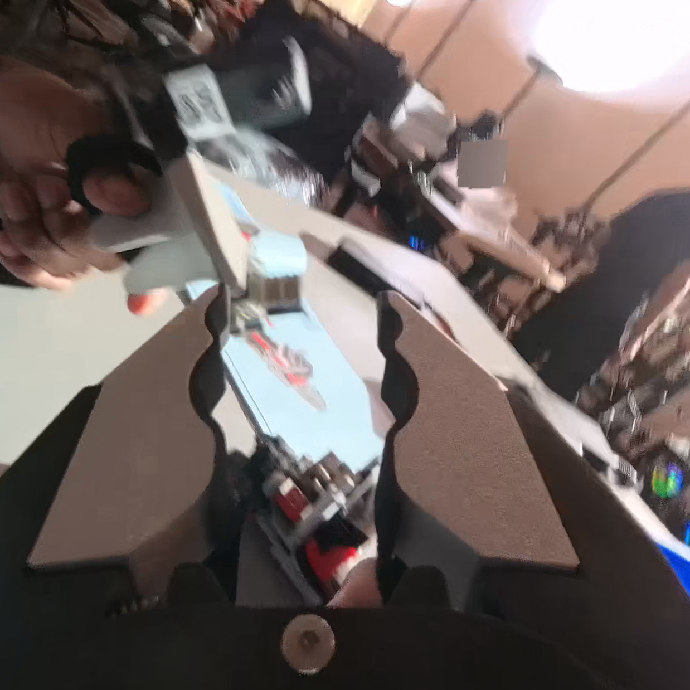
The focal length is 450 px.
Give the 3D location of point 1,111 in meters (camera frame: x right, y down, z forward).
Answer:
(-0.160, -0.109, 0.194)

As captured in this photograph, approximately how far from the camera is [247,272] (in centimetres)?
17.9

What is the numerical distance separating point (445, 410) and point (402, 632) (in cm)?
4.5

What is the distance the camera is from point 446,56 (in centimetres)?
486.5

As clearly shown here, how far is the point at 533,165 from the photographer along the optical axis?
13.663ft

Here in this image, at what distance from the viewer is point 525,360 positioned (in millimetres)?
2414

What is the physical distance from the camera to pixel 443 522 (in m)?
0.07

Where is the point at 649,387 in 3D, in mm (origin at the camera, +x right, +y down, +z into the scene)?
(1711, 232, 2718)

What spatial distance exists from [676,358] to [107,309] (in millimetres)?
2918

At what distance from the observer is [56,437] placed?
7.7 centimetres

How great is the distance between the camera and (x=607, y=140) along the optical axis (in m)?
3.79

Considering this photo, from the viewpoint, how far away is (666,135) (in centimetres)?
345.6

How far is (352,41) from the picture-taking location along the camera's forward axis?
1273 millimetres

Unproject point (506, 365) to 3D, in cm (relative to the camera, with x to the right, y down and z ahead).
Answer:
(21.9, 2.7, 64.2)
